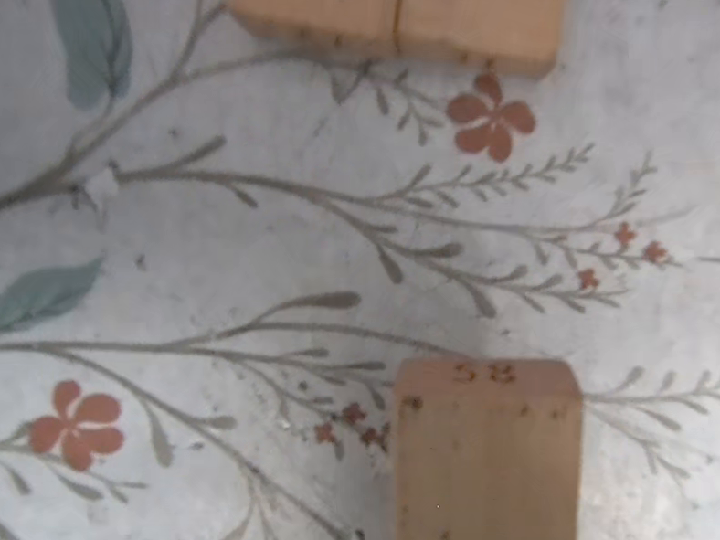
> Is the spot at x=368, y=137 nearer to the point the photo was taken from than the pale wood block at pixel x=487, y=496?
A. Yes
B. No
B
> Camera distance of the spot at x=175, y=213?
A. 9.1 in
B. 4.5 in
B
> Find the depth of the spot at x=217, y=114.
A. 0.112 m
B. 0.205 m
A
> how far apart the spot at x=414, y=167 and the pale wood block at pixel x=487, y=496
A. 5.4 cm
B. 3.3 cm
A
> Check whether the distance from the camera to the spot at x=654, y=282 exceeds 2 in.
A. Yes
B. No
A
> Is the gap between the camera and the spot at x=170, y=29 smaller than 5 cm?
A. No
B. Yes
A
